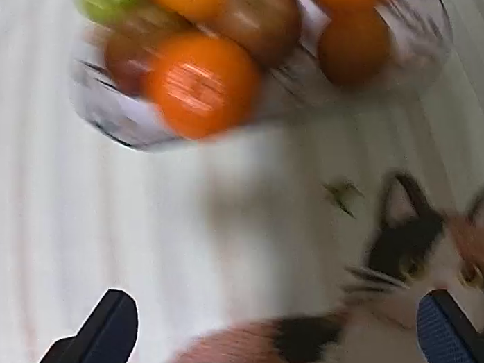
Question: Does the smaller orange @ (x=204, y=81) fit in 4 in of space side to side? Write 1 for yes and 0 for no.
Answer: 1

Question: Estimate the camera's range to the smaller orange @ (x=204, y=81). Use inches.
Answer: about 9.1 in

